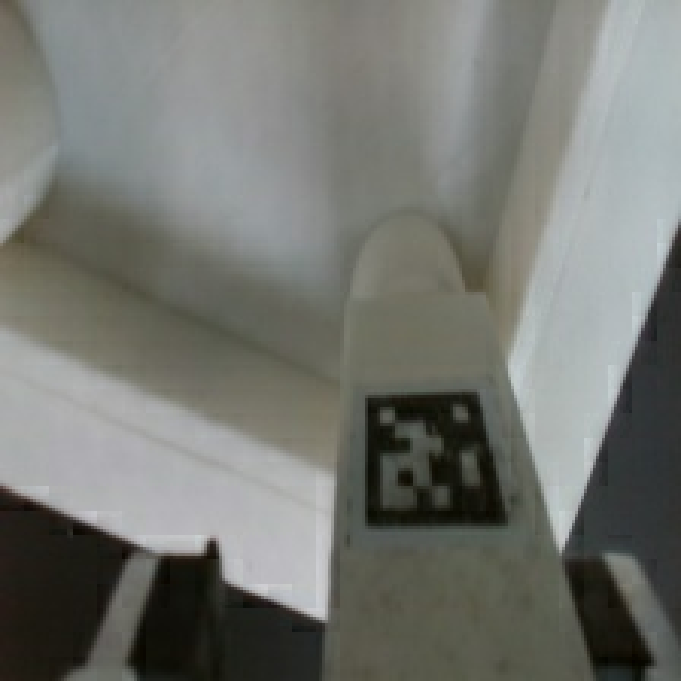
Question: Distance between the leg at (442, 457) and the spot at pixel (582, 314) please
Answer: 0.050 metres

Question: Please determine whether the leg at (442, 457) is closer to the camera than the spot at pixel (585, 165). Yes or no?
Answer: yes

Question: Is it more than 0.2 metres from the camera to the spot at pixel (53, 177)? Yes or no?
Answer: no

